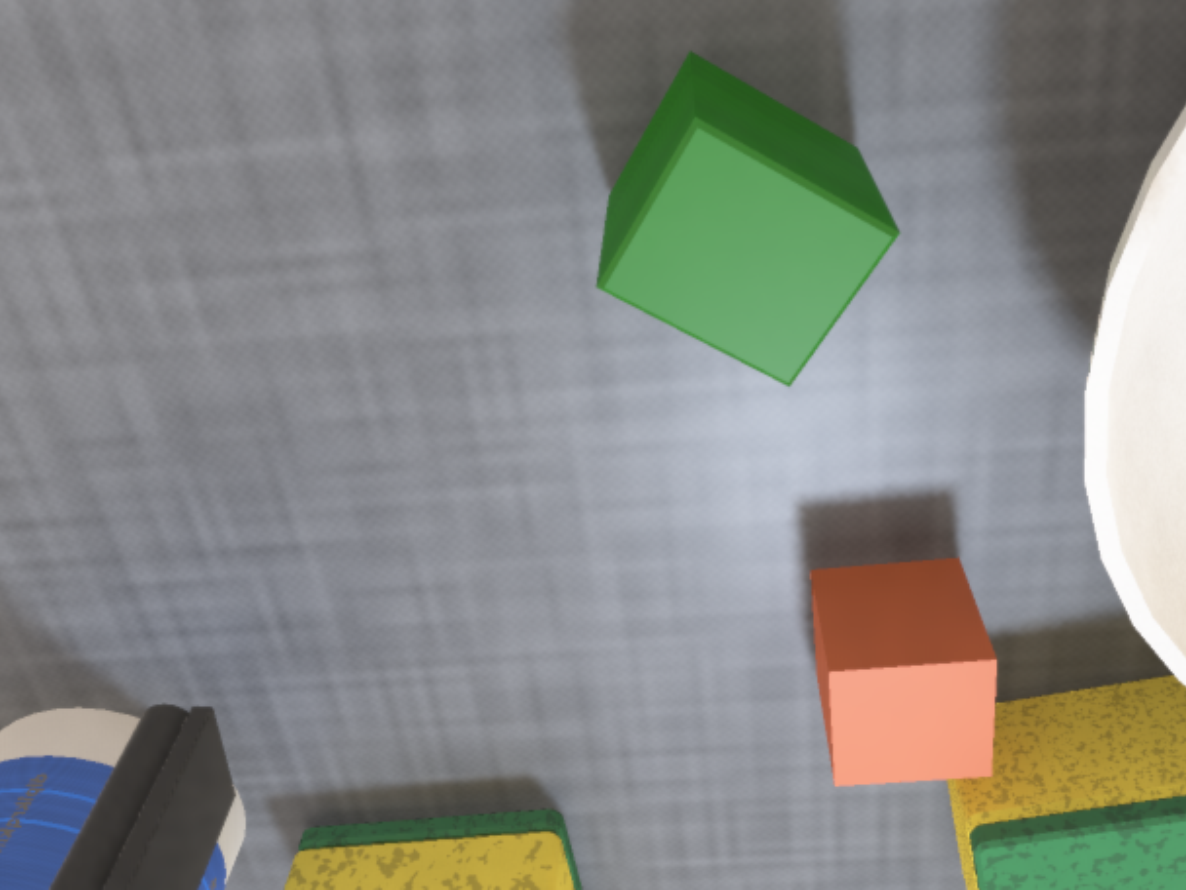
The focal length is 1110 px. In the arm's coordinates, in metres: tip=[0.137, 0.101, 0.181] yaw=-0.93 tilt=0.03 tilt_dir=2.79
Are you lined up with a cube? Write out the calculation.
Cube: at (904, 672)
Spot straight below the gripper: (708, 306)
Error right in the image ≈ 0.038 m
Error up in the image ≈ -0.061 m
Image right, in the arm's axes = (cos(yaw), sin(yaw)) = (cos(-0.93), sin(-0.93)) = (0.598, -0.802)
Image up, in the arm's axes = (-sin(yaw), cos(yaw)) = (0.802, 0.598)
Move = error right × image right + error up × image up = 0.038 × (0.598, -0.802) + (-0.061) × (0.802, 0.598) = (-0.026, -0.067) m
Target = tip + move = (0.137, 0.101) + (-0.026, -0.067) = (0.111, 0.034) m
Length of the move = √((-0.026)² + (-0.067)²) = 0.072 m
Lined up (within 0.02 m)? 0.072 ≥ 0.02, so no
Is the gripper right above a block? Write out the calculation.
Block: at (742, 223)
Spot straight below the gripper: (708, 306)
Error right in the image ≈ 0.003 m
Error up in the image ≈ 0.032 m
Image right, in the arm's axes = (cos(yaw), sin(yaw)) = (cos(-0.93), sin(-0.93)) = (0.598, -0.802)
Image up, in the arm's axes = (-sin(yaw), cos(yaw)) = (0.802, 0.598)
Move = error right × image right + error up × image up = 0.003 × (0.598, -0.802) + 0.032 × (0.802, 0.598) = (0.027, 0.017) m
Target = tip + move = (0.137, 0.101) + (0.027, 0.017) = (0.164, 0.118) m
Length of the move = √(0.027² + 0.017²) = 0.032 m
Lined up (within 0.02 m)? 0.032 ≥ 0.02, so no
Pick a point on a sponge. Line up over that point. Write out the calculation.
Sponge: at (1106, 793)
Spot straight below the gripper: (708, 306)
Error right in the image ≈ 0.081 m
Error up in the image ≈ -0.093 m
Image right, in the arm's axes = (cos(yaw), sin(yaw)) = (cos(-0.93), sin(-0.93)) = (0.598, -0.802)
Image up, in the arm's axes = (-sin(yaw), cos(yaw)) = (0.802, 0.598)
Move = error right × image right + error up × image up = 0.081 × (0.598, -0.802) + (-0.093) × (0.802, 0.598) = (-0.026, -0.121) m
Target = tip + move = (0.137, 0.101) + (-0.026, -0.121) = (0.111, -0.020) m
Length of the move = √((-0.026)² + (-0.121)²) = 0.124 m
Lined up to begin with (within 0.02 m)? 0.124 ≥ 0.02, so no
